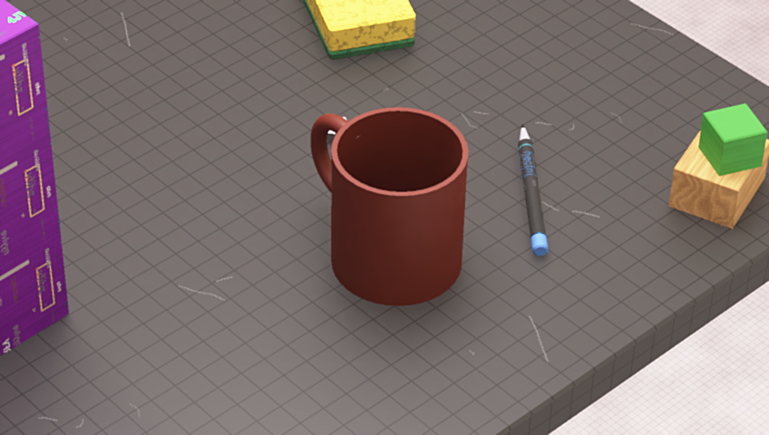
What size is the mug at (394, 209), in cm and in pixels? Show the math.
True size ≈ 11.2 cm
Edge pixels: (385, 108), (404, 304)
Size in the image = √((404 − 385)² + (304 − 108)²) = 197 px
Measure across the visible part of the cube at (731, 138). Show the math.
True size ≈ 3.8 cm
Edge pixels: (725, 108), (739, 170)
Size in the image = √((739 − 725)² + (170 − 108)²) = 64 px
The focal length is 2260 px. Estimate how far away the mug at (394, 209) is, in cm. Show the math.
Depth = focal length × true size ÷ size in the image = 2260 × 11.2 ÷ 197 = 128.5 cm
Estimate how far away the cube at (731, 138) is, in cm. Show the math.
Depth = focal length × true size ÷ size in the image = 2260 × 3.8 ÷ 64 = 134.2 cm
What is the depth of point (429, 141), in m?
1.288
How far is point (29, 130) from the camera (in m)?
1.169
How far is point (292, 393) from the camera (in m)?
1.228
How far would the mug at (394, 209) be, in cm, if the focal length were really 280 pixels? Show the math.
Depth = focal length × true size ÷ size in the image = 280 × 11.2 ÷ 197 = 15.9 cm
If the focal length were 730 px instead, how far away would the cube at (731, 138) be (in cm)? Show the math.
Depth = focal length × true size ÷ size in the image = 730 × 3.8 ÷ 64 = 43.3 cm
